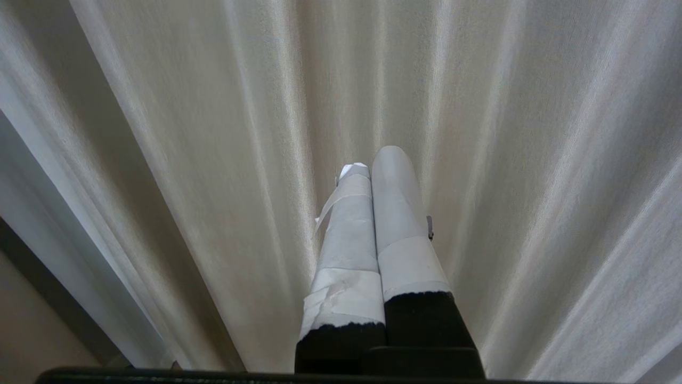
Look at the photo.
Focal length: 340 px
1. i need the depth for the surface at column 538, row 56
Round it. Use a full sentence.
The surface at column 538, row 56 is at a depth of 42 cm.
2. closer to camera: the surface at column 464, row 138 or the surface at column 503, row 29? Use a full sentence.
Of the surface at column 464, row 138 and the surface at column 503, row 29, the camera is closer to the surface at column 503, row 29.
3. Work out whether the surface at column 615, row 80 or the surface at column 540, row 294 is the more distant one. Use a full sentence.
Between the surface at column 615, row 80 and the surface at column 540, row 294, the more distant from the lens is the surface at column 540, row 294.
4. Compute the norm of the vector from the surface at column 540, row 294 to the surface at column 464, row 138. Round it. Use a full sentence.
The vector from the surface at column 540, row 294 to the surface at column 464, row 138 has a length of 32 cm.
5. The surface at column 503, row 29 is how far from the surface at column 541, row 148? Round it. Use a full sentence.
The real-world distance between the surface at column 541, row 148 and the surface at column 503, row 29 is approximately 16 cm.
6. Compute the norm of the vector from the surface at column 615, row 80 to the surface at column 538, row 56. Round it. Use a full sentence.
The surface at column 615, row 80 and the surface at column 538, row 56 sit about 9 cm from each other.
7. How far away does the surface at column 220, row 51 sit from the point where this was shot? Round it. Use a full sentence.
Relative to the camera, the surface at column 220, row 51 sits at a depth of 47 cm.
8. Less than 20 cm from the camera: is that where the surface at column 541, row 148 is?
no
